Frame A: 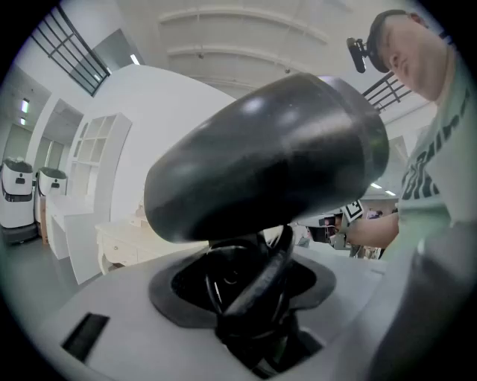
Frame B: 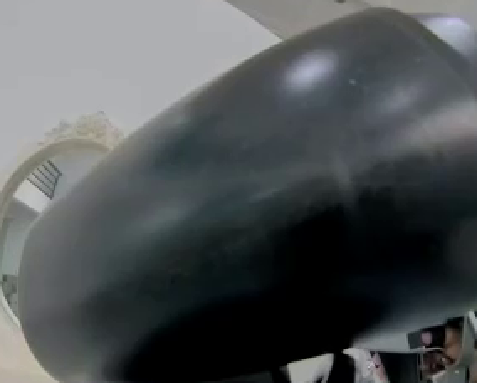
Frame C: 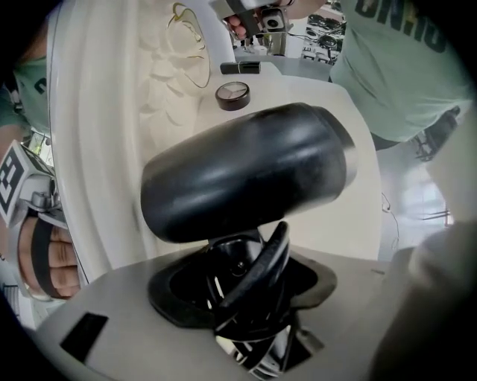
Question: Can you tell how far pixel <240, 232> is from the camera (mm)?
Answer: 85 millimetres.

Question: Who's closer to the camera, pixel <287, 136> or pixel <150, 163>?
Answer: Pixel <287, 136>.

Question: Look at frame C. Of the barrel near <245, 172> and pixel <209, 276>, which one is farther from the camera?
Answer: Pixel <209, 276>.

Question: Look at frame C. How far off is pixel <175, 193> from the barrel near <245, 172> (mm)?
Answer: 49 millimetres.

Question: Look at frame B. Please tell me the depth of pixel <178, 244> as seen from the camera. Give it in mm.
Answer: 63 millimetres.

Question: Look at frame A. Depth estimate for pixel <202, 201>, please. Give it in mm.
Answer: 68 millimetres.

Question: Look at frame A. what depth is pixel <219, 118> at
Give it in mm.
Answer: 63 millimetres.

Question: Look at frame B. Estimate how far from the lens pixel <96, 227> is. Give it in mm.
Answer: 71 millimetres.

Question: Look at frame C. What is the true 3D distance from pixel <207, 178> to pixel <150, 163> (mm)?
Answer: 66 millimetres.

